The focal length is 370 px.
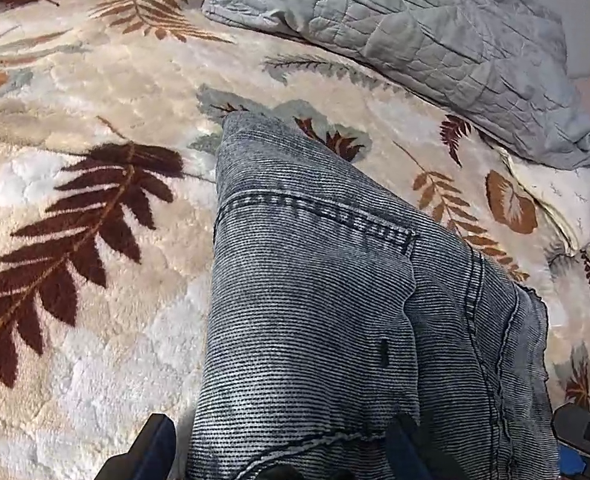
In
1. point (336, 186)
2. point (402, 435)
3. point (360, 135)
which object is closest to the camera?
point (402, 435)

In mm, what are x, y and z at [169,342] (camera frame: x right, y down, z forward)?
(-49, 39, 135)

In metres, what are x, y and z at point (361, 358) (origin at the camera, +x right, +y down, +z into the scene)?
(0.022, 0.038, 0.115)

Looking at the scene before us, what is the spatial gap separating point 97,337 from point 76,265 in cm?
3.4

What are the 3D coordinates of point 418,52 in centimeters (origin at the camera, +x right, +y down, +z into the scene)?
(15.6, -24.8, 41.4)

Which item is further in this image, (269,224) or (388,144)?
(388,144)

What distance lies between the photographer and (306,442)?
8.9 centimetres

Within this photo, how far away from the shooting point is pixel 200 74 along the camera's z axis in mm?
270

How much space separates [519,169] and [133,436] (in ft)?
2.056

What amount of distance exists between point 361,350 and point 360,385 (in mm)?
12

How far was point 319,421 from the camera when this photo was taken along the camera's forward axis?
0.310ft

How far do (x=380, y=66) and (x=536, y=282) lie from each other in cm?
32.6

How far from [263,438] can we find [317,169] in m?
0.107

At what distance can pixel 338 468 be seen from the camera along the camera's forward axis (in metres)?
0.091

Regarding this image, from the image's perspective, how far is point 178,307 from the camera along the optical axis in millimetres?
146

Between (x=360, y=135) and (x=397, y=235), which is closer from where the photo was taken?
(x=397, y=235)

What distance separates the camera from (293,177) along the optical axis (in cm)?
14.6

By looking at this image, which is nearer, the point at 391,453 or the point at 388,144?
the point at 391,453

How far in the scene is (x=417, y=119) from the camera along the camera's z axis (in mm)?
427

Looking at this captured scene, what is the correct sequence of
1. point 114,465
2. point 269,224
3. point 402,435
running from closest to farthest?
1. point 114,465
2. point 402,435
3. point 269,224

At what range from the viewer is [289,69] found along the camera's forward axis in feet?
1.142

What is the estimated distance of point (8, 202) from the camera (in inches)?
5.23

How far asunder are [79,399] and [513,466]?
0.188 m
